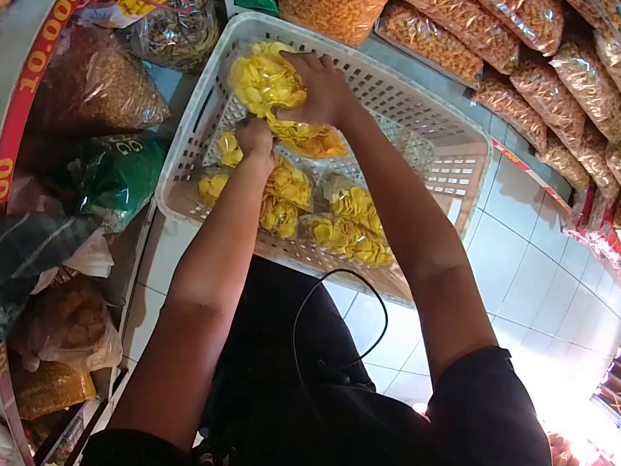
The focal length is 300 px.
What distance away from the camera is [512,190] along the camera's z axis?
0.838 m

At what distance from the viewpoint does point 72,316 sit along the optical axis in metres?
0.466

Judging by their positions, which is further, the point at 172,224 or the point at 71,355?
the point at 172,224

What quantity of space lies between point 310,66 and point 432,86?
11.78 inches

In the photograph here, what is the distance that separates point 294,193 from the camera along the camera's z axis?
614 millimetres

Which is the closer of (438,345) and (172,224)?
(438,345)

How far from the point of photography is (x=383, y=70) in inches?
19.55

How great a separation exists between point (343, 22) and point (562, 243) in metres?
1.177

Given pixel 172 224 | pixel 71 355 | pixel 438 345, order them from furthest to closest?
pixel 172 224 → pixel 71 355 → pixel 438 345

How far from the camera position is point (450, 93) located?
56.3cm

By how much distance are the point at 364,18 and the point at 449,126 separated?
0.316m

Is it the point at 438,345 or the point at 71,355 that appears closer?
the point at 438,345

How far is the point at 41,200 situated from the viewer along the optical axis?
29.7cm

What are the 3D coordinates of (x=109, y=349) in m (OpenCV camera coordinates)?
(-0.442, 0.273, 0.531)

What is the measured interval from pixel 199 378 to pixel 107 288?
446mm

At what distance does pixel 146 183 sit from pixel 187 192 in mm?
147

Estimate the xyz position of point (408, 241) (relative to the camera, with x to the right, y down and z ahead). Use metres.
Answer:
(0.117, 0.011, 0.348)

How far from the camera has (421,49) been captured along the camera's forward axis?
1.525ft

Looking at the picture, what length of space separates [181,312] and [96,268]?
20.3 centimetres

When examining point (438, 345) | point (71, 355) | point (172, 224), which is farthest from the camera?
point (172, 224)

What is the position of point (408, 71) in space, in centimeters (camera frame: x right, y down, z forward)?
(21.2, -32.9, 53.9)

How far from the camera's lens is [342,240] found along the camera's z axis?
65.6 centimetres

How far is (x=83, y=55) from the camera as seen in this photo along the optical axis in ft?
0.921
